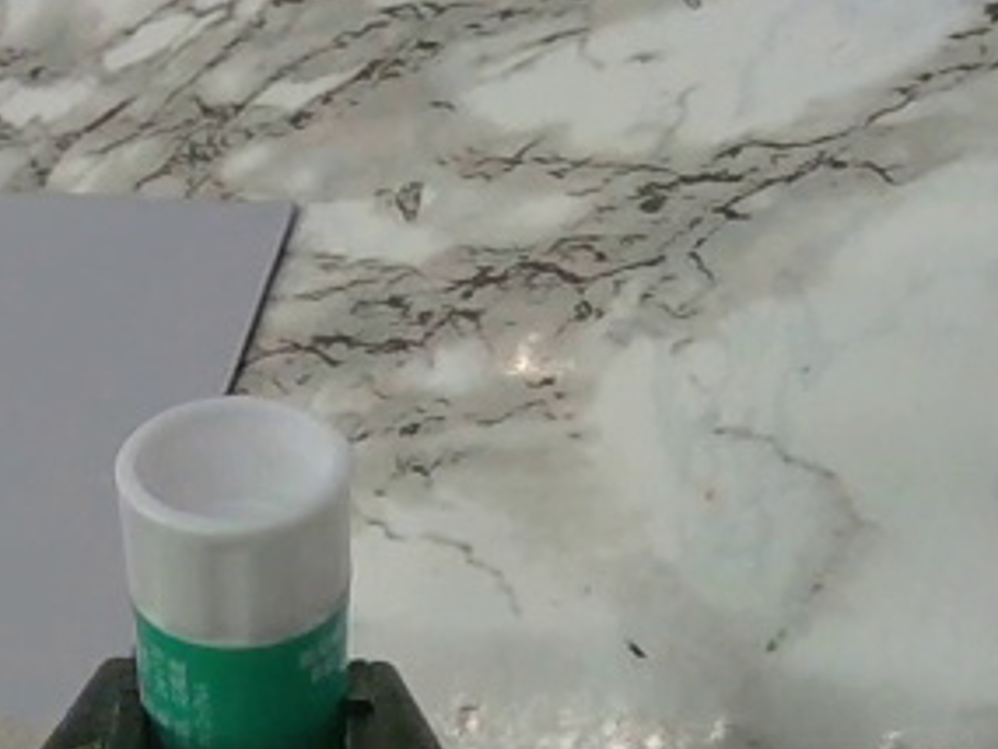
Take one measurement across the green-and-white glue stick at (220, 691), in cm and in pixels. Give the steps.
Actual size ≈ 1.8 cm
Edge pixels: (141, 691), (341, 691)
Size in the image = 341 - 141 = 200 px
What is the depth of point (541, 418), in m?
0.182
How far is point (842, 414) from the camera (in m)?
0.156
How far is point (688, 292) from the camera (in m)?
0.174
